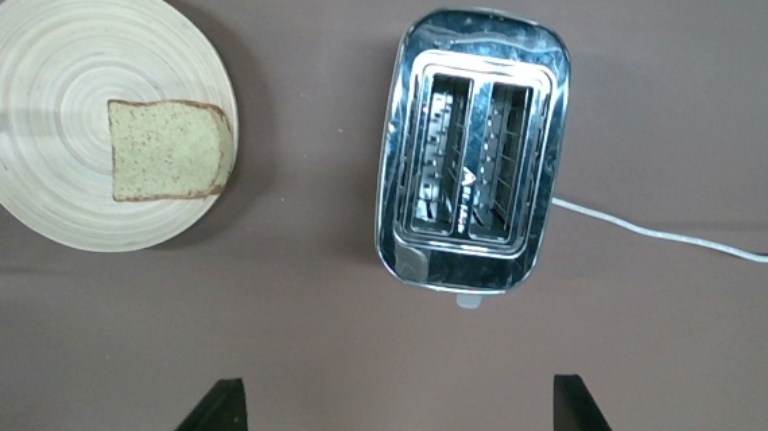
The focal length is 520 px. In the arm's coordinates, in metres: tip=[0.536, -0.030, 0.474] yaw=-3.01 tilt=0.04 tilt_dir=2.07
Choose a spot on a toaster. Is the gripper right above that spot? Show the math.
Toaster: pixel (480, 76)
Spot straight below the gripper: (413, 210)
Offset right in the picture ≈ 0.061 m
Offset up in the picture ≈ 0.116 m
Picture right, in the arm's axes = (cos(yaw), sin(yaw)) = (cos(-3.01), sin(-3.01)) = (-0.991, -0.131)
Picture up, in the arm's axes = (-sin(yaw), cos(yaw)) = (0.131, -0.991)
Move = offset right * picture right + offset up * picture up = 0.061 * (-0.991, -0.131) + 0.116 * (0.131, -0.991) = (-0.045, -0.123) m
Target = tip + move = (0.536, -0.030) + (-0.045, -0.123) = (0.491, -0.153) m
Distance to move = sqrt((-0.045)^2 + (-0.123)^2) = 0.131 m
Lined up (within 0.02 m)? 0.131 >= 0.02, so no
